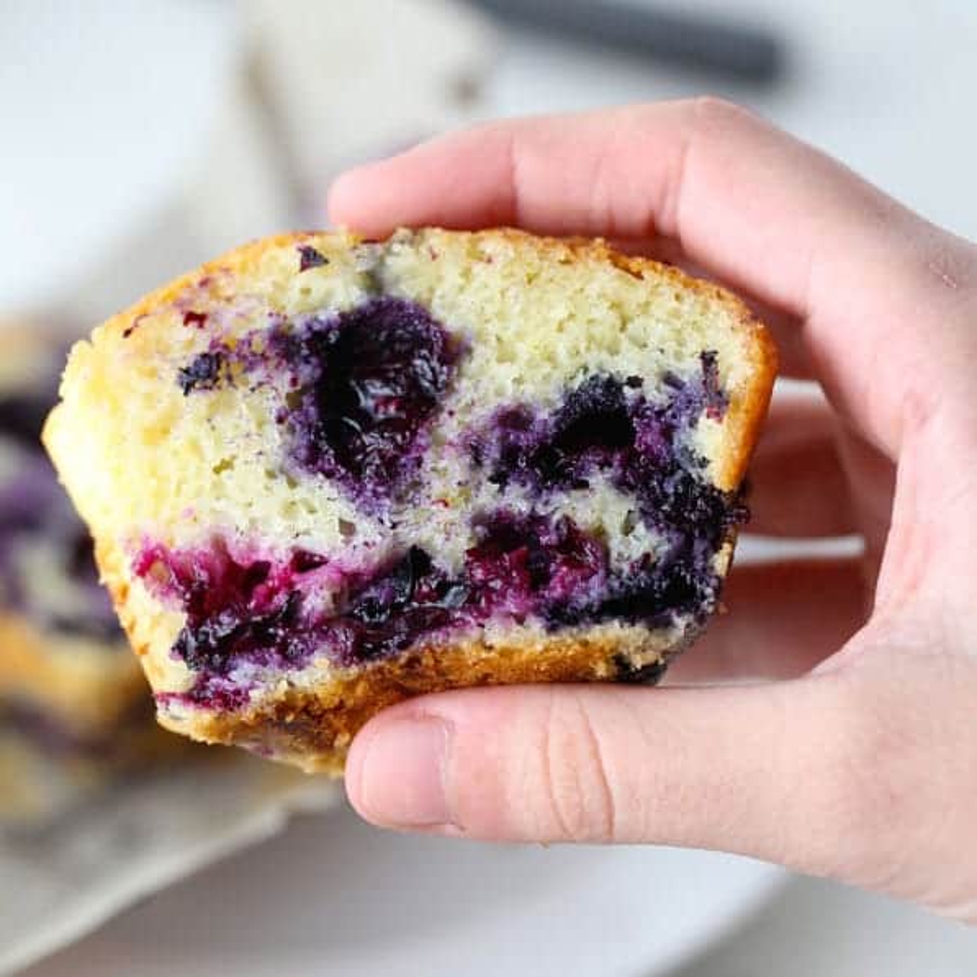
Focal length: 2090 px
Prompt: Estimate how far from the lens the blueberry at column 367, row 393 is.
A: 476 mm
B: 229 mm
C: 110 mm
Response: B: 229 mm

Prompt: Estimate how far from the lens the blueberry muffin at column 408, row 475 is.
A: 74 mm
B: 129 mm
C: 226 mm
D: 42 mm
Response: C: 226 mm

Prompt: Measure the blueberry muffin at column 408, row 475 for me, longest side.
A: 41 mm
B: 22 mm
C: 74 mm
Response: C: 74 mm

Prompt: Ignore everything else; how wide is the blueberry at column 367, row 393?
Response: 17 mm.

